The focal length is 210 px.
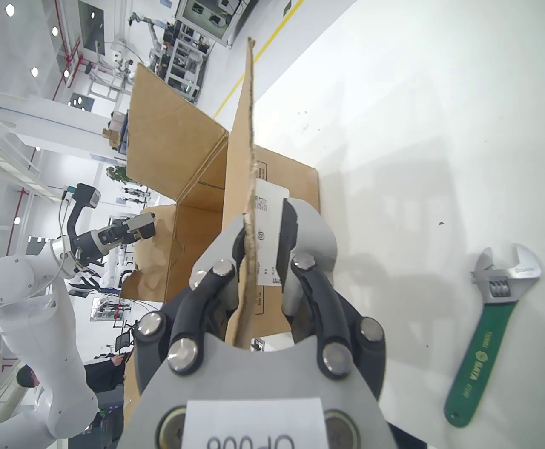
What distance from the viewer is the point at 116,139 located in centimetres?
449.9

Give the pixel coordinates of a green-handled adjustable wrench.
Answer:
[489, 332]

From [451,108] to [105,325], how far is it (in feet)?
20.893

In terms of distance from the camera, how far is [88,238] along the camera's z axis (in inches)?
14.59

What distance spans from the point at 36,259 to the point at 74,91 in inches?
300.05

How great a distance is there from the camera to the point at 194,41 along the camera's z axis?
413.9 centimetres

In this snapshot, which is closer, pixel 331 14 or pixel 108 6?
pixel 331 14

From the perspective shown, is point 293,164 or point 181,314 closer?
point 181,314

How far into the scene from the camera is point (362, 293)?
9.47 inches

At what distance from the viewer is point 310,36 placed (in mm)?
1455

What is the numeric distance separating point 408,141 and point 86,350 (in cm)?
659.6

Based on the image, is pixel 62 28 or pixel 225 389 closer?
pixel 225 389

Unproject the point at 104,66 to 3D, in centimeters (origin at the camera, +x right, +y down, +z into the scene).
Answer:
(-407.0, -399.9, 504.4)

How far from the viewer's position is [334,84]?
0.332 meters

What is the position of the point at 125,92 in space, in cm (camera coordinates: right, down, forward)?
(-339.4, -317.1, 497.1)

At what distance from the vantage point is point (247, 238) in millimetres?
111

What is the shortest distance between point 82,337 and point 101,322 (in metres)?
0.477

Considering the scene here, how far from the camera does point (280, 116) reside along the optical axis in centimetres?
46.2
